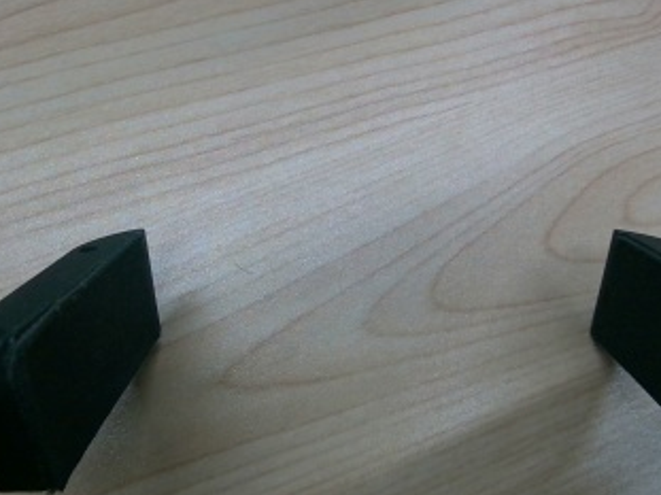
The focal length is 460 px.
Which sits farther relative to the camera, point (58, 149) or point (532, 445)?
point (58, 149)

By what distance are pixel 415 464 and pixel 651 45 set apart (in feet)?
0.481

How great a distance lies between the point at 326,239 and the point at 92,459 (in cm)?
6.9

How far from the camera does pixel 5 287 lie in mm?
110

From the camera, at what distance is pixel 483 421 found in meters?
0.098

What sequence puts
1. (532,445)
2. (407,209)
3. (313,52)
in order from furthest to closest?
(313,52), (407,209), (532,445)

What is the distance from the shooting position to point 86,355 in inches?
2.75

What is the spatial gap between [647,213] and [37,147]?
6.47 inches

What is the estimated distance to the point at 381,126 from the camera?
130 millimetres

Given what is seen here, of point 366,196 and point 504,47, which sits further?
point 504,47

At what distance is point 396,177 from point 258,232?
3.9cm

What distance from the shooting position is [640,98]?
135mm

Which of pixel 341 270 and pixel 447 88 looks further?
pixel 447 88

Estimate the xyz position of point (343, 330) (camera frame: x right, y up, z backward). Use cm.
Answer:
(0.3, -1.9, -10.6)

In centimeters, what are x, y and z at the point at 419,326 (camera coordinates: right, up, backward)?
(2.1, -1.8, -10.7)

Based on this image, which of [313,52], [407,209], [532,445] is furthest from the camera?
[313,52]

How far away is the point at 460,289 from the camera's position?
110 millimetres

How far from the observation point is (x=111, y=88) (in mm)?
135

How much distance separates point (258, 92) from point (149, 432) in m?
0.094

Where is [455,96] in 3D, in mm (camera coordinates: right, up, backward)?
(37, 44, -135)

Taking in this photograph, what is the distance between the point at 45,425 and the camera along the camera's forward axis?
6.1 centimetres

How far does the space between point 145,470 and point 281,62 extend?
4.47 inches

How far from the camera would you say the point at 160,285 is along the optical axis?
0.364 ft
